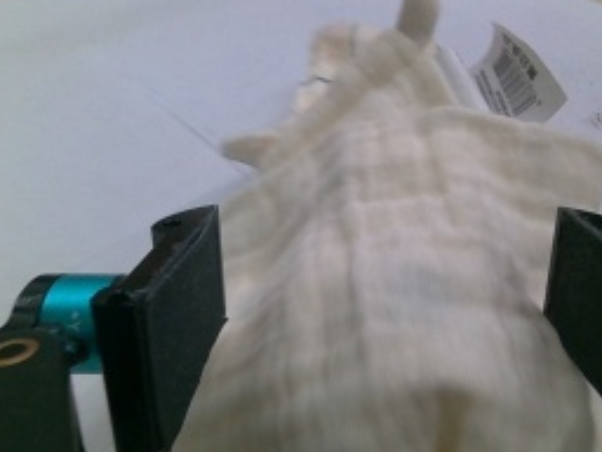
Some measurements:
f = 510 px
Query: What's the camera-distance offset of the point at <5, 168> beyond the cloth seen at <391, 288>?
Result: 127 millimetres
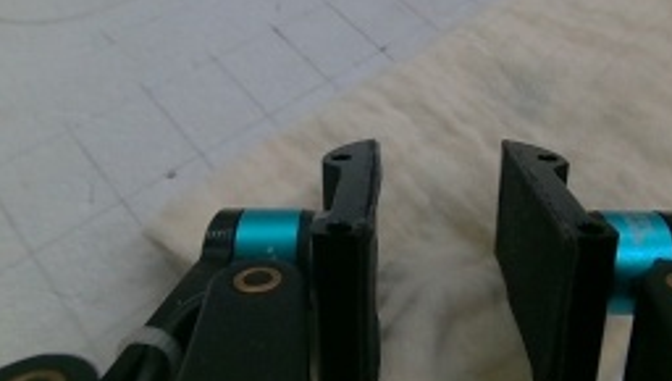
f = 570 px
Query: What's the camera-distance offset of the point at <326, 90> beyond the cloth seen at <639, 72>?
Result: 23 millimetres
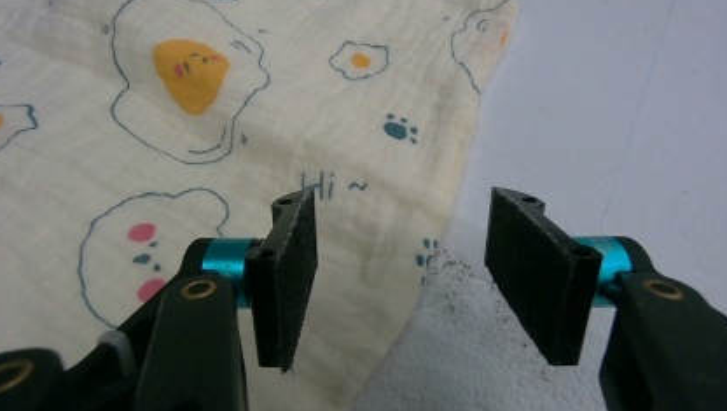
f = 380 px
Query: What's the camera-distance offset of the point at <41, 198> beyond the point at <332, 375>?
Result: 27 millimetres
